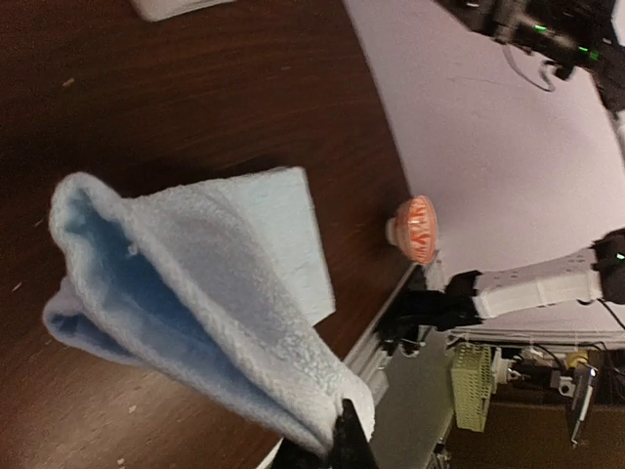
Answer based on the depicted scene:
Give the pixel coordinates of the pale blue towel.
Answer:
(195,293)

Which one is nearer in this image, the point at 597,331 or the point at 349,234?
the point at 349,234

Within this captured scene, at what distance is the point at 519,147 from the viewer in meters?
0.520

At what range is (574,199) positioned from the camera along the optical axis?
1.638 ft

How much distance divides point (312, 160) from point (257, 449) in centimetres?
35.2

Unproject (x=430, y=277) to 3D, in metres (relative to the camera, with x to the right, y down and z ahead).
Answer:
(0.232, 0.069, 0.667)

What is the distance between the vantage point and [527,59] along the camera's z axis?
43.8 centimetres

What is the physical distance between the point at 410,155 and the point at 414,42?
0.754ft

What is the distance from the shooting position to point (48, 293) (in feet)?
0.579

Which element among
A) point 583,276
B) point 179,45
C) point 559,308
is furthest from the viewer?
point 559,308

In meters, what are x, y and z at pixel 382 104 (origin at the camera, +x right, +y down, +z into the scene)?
(0.116, -0.264, 0.573)

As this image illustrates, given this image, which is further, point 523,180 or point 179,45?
point 523,180

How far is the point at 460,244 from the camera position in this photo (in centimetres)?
66.9

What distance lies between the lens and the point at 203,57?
0.935 feet

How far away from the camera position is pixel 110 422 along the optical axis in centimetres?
19.9

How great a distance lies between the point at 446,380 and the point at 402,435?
10.08 inches

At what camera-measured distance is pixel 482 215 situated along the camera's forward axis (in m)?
0.616

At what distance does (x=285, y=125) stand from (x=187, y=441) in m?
0.355
